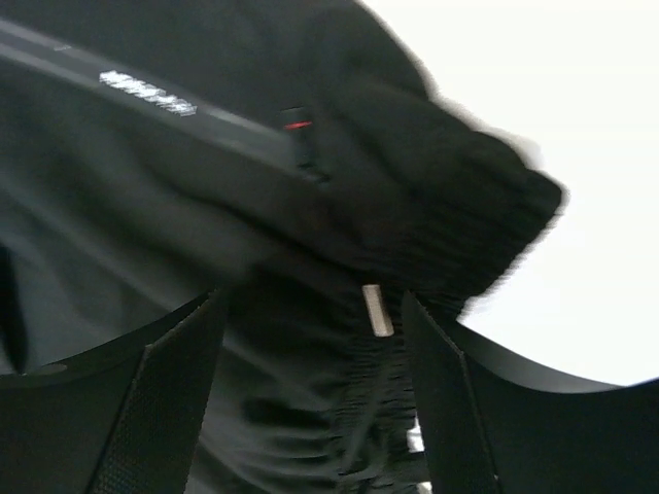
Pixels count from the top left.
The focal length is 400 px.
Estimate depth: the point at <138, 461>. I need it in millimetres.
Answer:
Approximately 84 millimetres.
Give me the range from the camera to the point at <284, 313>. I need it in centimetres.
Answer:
Estimated at 16.1 centimetres.
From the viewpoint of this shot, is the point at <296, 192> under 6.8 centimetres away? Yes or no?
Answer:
No.
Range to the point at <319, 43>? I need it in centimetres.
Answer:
11.9 centimetres, roughly.
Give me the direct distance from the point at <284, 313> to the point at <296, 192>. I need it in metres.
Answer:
approx 0.048 metres
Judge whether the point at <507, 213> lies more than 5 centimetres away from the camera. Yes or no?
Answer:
Yes.
